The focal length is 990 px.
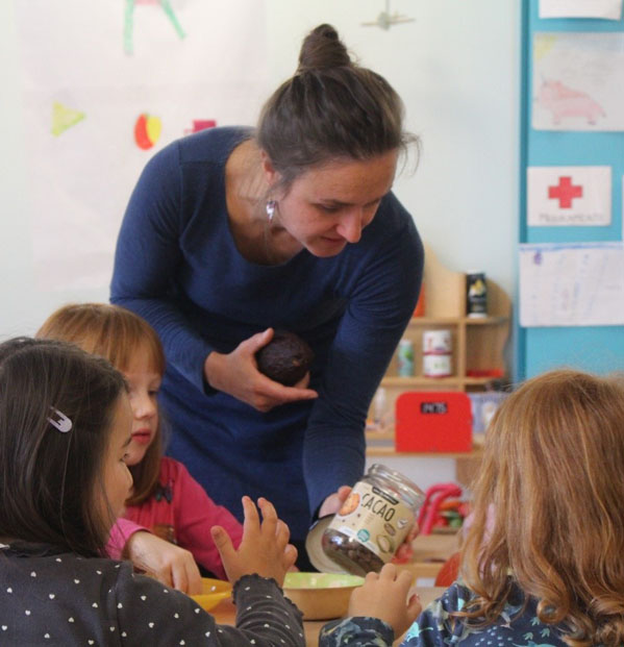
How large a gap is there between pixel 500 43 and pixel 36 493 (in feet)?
9.22

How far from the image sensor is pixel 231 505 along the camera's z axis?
159cm

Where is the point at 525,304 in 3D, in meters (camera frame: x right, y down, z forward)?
(0.62, -0.05, 2.88)

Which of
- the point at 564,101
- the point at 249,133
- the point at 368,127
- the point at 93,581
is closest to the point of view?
the point at 93,581

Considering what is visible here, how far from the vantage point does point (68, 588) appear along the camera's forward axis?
2.52 feet

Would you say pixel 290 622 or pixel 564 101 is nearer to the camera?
pixel 290 622

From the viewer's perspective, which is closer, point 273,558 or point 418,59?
point 273,558

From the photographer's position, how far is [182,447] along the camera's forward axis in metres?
1.62

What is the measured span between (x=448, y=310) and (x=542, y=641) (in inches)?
96.3

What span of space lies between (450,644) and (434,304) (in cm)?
241

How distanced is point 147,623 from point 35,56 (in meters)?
2.80

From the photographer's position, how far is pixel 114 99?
10.6 feet

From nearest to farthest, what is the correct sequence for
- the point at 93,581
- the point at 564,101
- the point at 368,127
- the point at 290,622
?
the point at 93,581
the point at 290,622
the point at 368,127
the point at 564,101

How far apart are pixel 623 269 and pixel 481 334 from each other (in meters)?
0.62

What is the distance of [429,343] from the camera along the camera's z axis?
3.24 m

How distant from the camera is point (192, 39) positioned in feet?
10.4

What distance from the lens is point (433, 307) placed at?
3.29 meters

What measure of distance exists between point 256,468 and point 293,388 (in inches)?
9.4

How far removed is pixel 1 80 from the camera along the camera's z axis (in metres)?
3.29

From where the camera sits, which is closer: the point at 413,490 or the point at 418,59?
the point at 413,490

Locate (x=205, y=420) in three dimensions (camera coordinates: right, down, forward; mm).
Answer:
(-172, 157, 1605)

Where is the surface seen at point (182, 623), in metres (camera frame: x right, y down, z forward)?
(-0.11, 0.24, 0.81)

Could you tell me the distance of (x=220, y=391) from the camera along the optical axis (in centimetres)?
153
